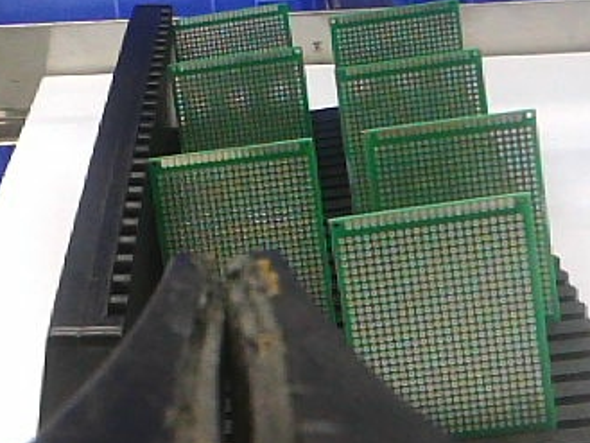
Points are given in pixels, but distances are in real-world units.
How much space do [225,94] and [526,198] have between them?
0.520 ft

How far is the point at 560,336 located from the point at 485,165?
0.06 m

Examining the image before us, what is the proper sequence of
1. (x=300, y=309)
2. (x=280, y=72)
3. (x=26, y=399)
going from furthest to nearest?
1. (x=280, y=72)
2. (x=26, y=399)
3. (x=300, y=309)

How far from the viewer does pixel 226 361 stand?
0.11m

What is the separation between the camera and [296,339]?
9.3cm

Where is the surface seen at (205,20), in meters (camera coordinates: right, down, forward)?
(-0.045, -0.101, 0.432)

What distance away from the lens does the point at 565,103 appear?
1.772ft

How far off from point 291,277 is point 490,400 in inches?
7.69

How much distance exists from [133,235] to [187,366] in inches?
7.29

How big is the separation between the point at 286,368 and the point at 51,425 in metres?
0.02

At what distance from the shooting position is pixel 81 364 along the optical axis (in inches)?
9.18

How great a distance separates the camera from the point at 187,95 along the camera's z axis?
0.38 m

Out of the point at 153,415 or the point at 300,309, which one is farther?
the point at 300,309

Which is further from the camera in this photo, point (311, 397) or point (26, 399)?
point (26, 399)

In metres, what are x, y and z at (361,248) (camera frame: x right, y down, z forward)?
(0.020, 0.008, 0.273)

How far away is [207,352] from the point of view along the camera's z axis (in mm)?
99

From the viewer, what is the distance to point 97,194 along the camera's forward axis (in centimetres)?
28.6

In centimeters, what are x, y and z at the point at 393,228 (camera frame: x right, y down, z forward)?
(3.0, 0.2, 27.2)

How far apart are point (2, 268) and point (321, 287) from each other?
0.16m

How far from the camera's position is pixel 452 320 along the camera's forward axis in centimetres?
28.2

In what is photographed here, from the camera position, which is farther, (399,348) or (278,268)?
(399,348)

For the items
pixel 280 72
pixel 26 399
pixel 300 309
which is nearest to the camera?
pixel 300 309

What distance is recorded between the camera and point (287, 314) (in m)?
0.10
